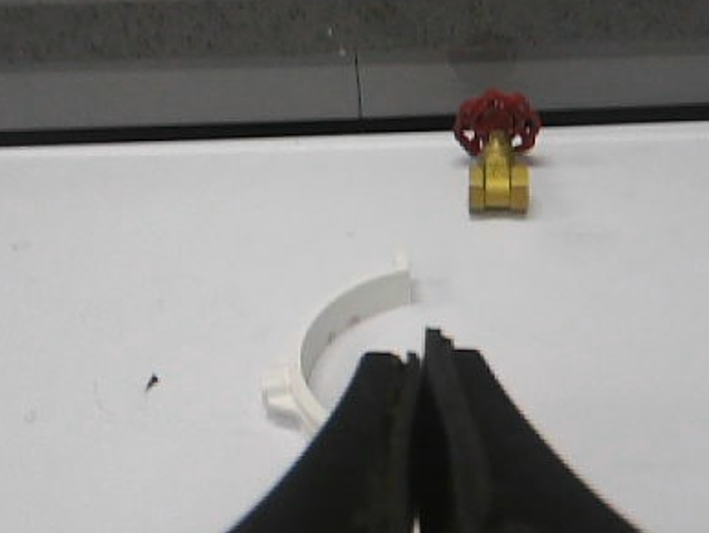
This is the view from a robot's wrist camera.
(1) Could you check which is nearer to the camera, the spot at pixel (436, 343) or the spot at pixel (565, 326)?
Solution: spot at pixel (436, 343)
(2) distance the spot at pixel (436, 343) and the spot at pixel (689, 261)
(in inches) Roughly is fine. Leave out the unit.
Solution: 14
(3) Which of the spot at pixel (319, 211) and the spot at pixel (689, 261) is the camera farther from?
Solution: spot at pixel (319, 211)
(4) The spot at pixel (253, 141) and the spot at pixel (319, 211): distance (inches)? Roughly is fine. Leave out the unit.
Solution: 4
